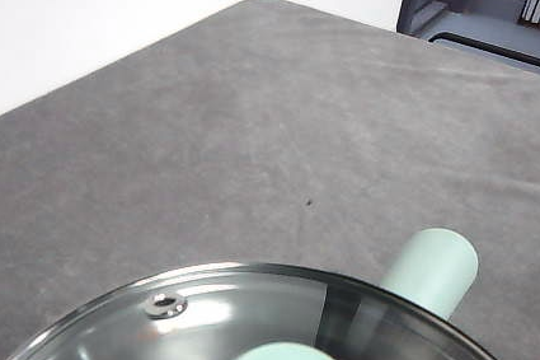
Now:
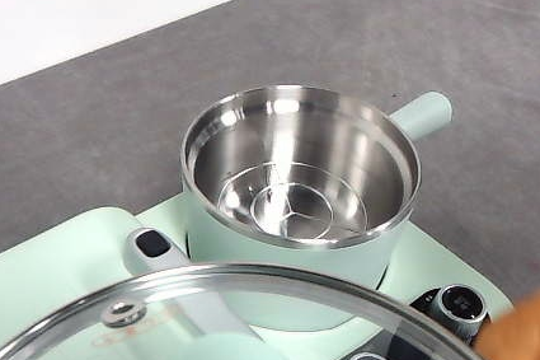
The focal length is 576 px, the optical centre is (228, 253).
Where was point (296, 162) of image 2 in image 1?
out of view
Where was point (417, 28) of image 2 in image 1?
[306, 103]
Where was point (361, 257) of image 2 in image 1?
out of view
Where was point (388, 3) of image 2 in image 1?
[259, 75]
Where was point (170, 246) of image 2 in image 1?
out of view
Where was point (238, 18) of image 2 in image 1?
[62, 117]
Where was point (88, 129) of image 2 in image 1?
out of view
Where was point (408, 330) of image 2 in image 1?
moved
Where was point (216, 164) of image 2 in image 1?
out of view
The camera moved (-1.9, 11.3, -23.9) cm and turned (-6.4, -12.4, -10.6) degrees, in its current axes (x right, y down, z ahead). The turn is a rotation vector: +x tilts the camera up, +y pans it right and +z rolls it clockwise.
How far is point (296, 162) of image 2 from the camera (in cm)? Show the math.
Same point in image 1: out of view, so can't triangulate
Depth ≈ 44.4 cm
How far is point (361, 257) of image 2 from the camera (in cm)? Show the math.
Same point in image 1: out of view, so can't triangulate
Depth ≈ 35.3 cm
